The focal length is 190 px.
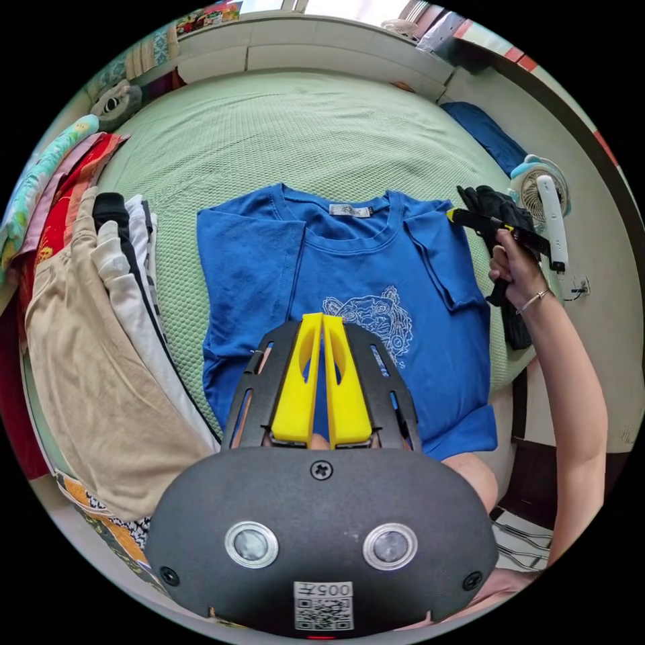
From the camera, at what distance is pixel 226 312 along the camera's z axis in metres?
0.21

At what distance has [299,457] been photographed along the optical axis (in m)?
0.05

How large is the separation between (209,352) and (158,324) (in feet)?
0.23

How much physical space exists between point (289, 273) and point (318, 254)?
50mm

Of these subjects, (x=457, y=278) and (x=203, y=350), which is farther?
(x=457, y=278)

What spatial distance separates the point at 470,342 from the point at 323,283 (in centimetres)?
27.9

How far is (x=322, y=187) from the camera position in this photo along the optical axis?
26.0 centimetres

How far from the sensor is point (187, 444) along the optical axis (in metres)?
0.15

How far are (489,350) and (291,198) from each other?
0.46 metres

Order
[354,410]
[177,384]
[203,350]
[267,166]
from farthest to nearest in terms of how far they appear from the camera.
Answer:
[267,166] > [203,350] > [177,384] > [354,410]

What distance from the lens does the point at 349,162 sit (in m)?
0.28

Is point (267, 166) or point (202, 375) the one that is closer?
point (202, 375)

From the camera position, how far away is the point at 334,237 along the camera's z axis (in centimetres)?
25.5

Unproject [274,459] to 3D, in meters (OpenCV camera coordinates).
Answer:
(-0.015, 0.040, 0.048)

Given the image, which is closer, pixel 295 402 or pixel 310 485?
pixel 310 485

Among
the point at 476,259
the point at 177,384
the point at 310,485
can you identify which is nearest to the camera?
the point at 310,485

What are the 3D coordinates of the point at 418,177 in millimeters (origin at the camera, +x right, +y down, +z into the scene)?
(221, -351, 318)

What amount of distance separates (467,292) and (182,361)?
0.47 meters

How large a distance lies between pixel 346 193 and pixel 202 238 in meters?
0.24

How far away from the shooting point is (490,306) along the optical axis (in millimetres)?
291

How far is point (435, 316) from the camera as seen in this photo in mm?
271

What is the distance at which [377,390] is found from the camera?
0.08 m

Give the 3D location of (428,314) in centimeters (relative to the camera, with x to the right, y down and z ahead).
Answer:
(16.6, -2.2, 26.9)
